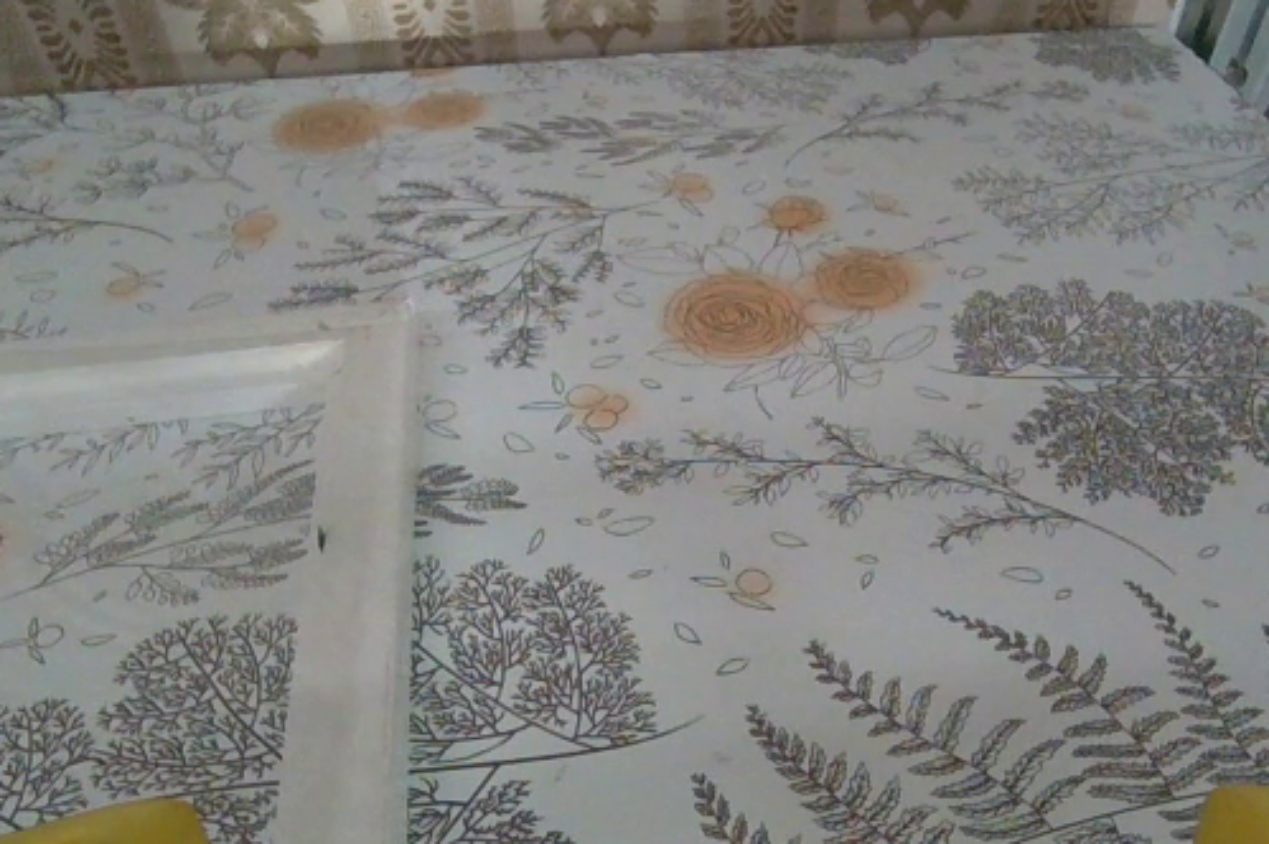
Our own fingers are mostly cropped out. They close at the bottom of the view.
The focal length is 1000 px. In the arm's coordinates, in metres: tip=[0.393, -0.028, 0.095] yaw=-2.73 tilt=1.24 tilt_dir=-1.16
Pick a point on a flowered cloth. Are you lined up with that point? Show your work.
Flowered cloth: pixel (939, 517)
Spot straight below the gripper: below the image
Error right in the image ≈ 0.057 m
Error up in the image ≈ 0.113 m
Image right, in the arm's axes = (cos(yaw), sin(yaw)) = (cos(-2.73), sin(-2.73)) = (-0.916, -0.400)
Image up, in the arm's axes = (-sin(yaw), cos(yaw)) = (0.400, -0.916)
Move = error right * image right + error up * image up = 0.057 * (-0.916, -0.400) + 0.113 * (0.400, -0.916) = (-0.007, -0.126) m
Goal = tip + move = (0.393, -0.028) + (-0.007, -0.126) = (0.386, -0.154) m
Distance to move = sqrt((-0.007)^2 + (-0.126)^2) = 0.126 m
Lined up (within 0.02 m)? 0.126 >= 0.02, so no
